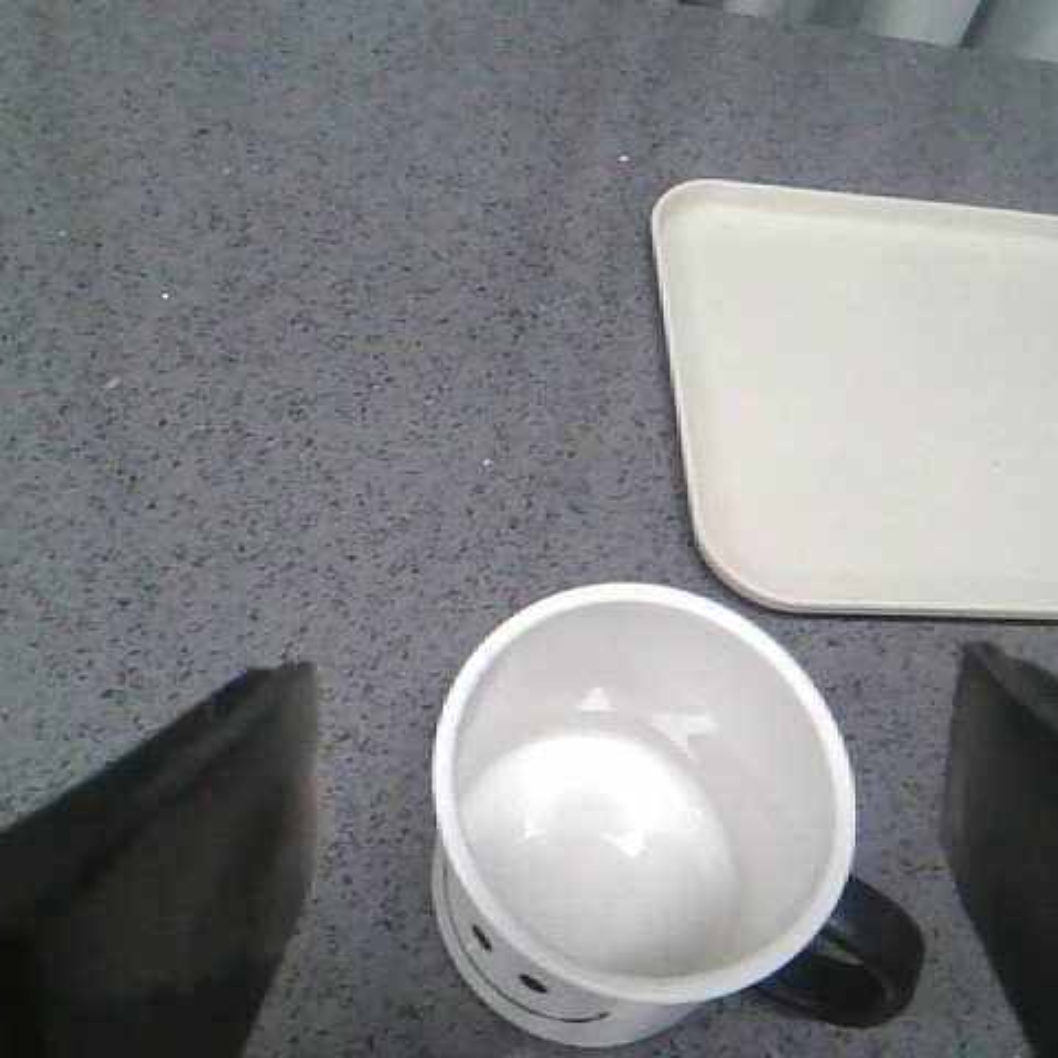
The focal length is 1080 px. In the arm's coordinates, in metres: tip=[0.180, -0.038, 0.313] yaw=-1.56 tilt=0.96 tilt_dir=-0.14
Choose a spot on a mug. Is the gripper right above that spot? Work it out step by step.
Mug: pixel (646, 792)
Going straight down, the gripper lands at: (428, 1036)
Error right in the picture ≈ 0.056 m
Error up in the picture ≈ 0.066 m
Picture right, in the arm's axes = (cos(yaw), sin(yaw)) = (cos(-1.56), sin(-1.56)) = (0.011, -1.000)
Picture up, in the arm's axes = (-sin(yaw), cos(yaw)) = (1.000, 0.011)
Move = error right × picture right + error up × picture up = 0.056 × (0.011, -1.000) + 0.066 × (1.000, 0.011) = (0.067, -0.055) m
Target = tip + move = (0.180, -0.038) + (0.067, -0.055) = (0.247, -0.093) m
Distance to move = √(0.067² + (-0.055)²) = 0.087 m
Lined up (within 0.02 m)? 0.087 ≥ 0.02, so no
